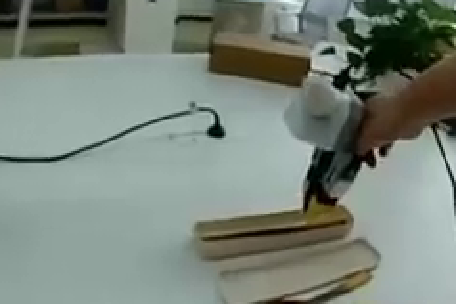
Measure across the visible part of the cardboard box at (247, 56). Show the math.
Real size ≈ 29.8 cm
Edges: (212, 50), (310, 67)
Apparent size = √((310 − 212)² + (67 − 50)²) = 99 px
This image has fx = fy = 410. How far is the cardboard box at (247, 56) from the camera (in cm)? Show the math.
Distance from the camera = focal length × real size / apparent size = 410 × 29.8 / 99 = 123.4 cm
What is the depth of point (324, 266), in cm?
48.9
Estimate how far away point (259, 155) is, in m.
0.761
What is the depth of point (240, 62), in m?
1.194
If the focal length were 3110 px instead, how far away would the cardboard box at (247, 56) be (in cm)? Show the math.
Distance from the camera = focal length × real size / apparent size = 3110 × 29.8 / 99 = 936.1 cm
